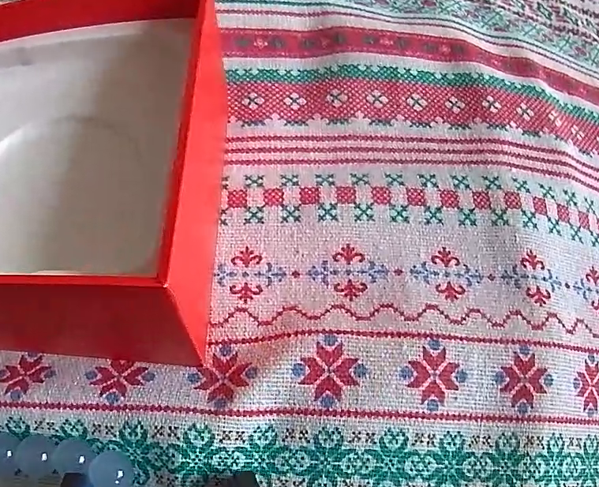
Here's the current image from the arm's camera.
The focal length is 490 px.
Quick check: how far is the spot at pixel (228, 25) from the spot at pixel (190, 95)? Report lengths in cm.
10.0 centimeters
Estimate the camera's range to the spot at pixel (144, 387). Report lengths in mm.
118 millimeters
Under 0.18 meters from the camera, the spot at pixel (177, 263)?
yes
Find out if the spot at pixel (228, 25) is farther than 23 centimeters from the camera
no
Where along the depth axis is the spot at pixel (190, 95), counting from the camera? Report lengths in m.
0.095 meters
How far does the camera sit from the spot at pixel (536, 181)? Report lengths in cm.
15.7 centimeters
